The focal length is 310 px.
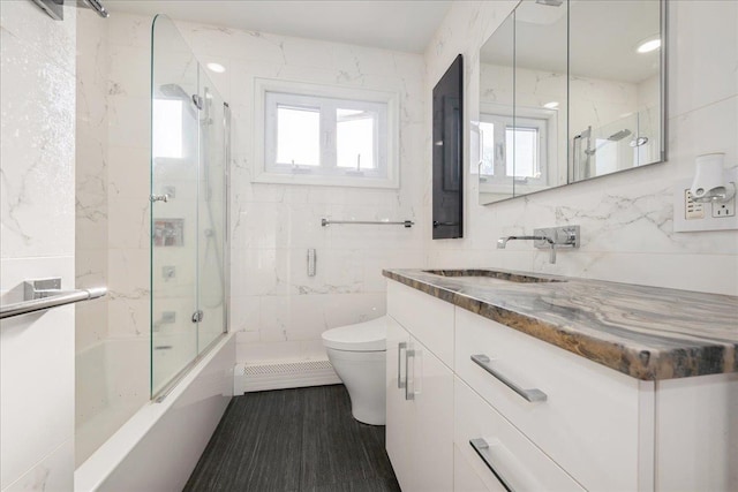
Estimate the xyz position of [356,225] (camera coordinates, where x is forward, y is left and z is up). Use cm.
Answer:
(229, 9, 15)

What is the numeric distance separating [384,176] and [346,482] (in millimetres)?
1862

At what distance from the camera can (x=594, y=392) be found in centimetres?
38

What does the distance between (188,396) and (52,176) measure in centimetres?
100

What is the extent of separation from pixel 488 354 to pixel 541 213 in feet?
2.86

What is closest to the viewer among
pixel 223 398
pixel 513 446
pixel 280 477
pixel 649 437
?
pixel 649 437

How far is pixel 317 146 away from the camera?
229 cm

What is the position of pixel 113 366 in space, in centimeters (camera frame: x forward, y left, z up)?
(184, 151, -72)

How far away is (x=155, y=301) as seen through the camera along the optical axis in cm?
125

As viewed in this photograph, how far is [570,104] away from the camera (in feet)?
3.66

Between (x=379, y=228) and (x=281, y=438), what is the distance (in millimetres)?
1436

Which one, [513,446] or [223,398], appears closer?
[513,446]

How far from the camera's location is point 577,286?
0.85m

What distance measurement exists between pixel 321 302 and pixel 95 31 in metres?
2.16

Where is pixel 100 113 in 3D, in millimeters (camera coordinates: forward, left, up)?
(1897, 1639, 810)

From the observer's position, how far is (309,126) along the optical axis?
90.0 inches

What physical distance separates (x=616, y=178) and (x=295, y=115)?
78.5 inches

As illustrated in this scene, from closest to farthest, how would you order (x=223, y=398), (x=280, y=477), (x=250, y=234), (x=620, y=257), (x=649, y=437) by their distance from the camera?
(x=649, y=437) → (x=620, y=257) → (x=280, y=477) → (x=223, y=398) → (x=250, y=234)

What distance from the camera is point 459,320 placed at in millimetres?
714

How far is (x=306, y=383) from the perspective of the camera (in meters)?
2.12

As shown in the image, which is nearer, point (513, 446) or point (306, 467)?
point (513, 446)

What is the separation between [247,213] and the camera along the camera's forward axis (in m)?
2.14

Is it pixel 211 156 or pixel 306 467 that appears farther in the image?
pixel 211 156
